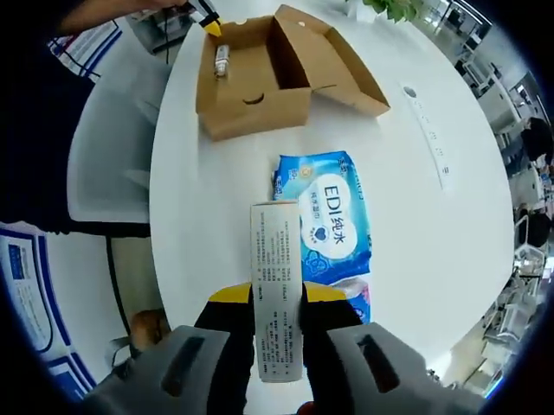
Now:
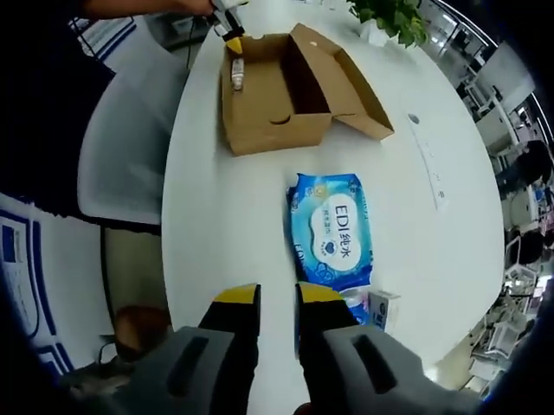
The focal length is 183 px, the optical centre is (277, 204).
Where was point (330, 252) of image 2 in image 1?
[321, 239]
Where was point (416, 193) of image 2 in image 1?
[418, 170]
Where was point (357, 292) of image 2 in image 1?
[355, 282]
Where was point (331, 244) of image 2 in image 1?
[321, 229]
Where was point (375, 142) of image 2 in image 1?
[370, 120]
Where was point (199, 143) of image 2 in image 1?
[182, 135]
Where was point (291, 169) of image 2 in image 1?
[275, 151]
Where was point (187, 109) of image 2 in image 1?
[170, 102]
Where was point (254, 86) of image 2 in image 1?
[238, 71]
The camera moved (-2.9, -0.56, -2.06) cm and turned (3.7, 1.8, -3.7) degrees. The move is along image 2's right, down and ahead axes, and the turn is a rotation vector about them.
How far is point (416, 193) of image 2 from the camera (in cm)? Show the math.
In image 1: (418, 170)
Lens distortion: too large to triangulate
Depth by eye: about 30.2 cm
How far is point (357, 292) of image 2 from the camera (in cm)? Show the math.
In image 1: (355, 282)
Lens distortion: too large to triangulate
Depth by eye: about 22.7 cm
